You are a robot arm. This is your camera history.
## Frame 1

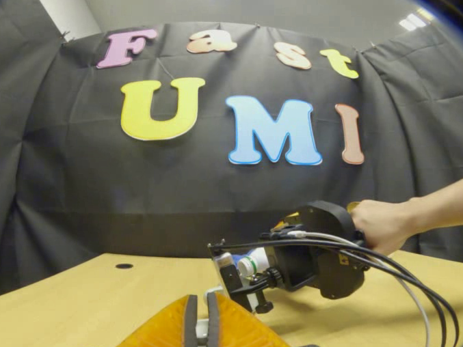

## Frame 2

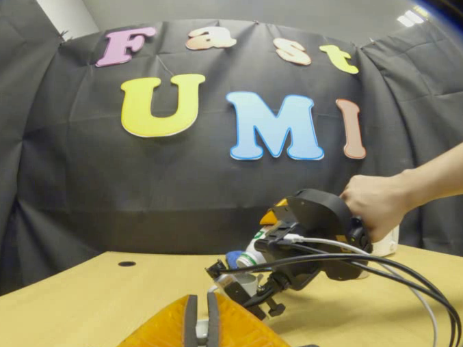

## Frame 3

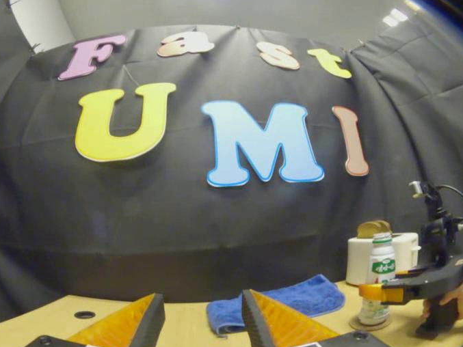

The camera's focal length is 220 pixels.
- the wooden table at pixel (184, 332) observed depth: 0.346 m
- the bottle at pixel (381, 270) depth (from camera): 0.290 m
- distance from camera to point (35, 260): 0.432 m
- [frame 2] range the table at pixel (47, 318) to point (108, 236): 0.542 m
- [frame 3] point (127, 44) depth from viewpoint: 0.746 m
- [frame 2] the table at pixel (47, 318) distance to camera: 0.191 m
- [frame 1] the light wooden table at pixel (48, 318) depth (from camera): 0.195 m
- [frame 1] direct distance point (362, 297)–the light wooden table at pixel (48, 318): 0.633 m
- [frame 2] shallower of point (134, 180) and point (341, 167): Point (134, 180)
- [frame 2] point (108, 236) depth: 0.712 m
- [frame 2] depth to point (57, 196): 0.642 m
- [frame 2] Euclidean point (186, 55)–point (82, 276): 1.022 m
